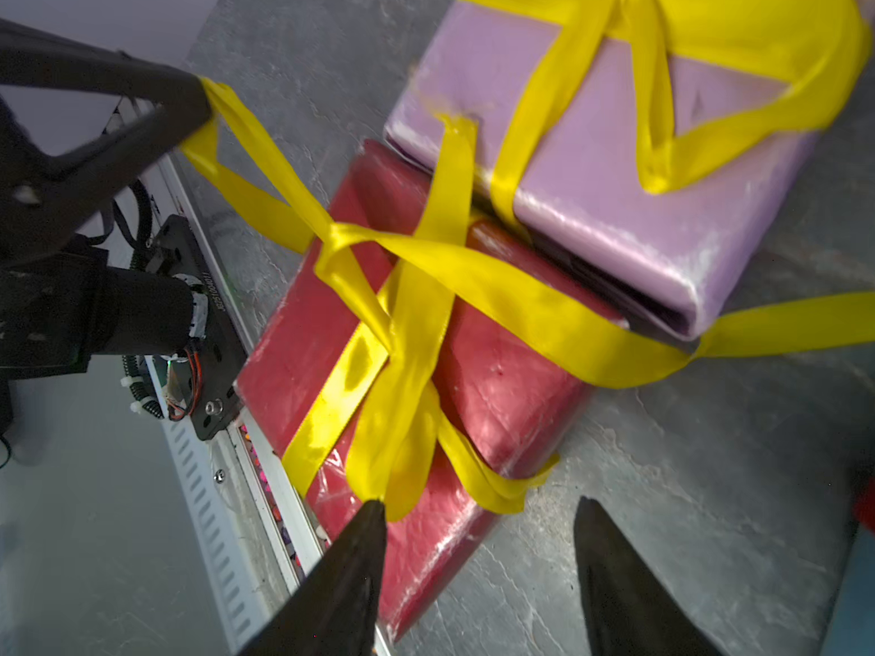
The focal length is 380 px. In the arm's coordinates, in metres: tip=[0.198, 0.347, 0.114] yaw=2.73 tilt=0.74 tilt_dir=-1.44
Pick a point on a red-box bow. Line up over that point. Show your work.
Red-box bow: at (343, 239)
Going straight down, the gripper lands at: (533, 477)
Offset right in the image ~ -0.053 m
Offset up in the image ~ 0.077 m
Image right, in the arm's axes = (cos(yaw), sin(yaw)) = (cos(2.73), sin(2.73)) = (-0.916, 0.400)
Image up, in the arm's axes = (-sin(yaw), cos(yaw)) = (-0.400, -0.916)
Move = offset right * image right + offset up * image up = -0.053 * (-0.916, 0.400) + 0.077 * (-0.400, -0.916) = (0.018, -0.092) m
Target = tip + move = (0.198, 0.347) + (0.018, -0.092) = (0.216, 0.255) m
Distance to move = sqrt(0.018**2 + (-0.092)**2) = 0.094 m
Lined up before moving (within 0.02 m)? 0.094 >= 0.02, so no
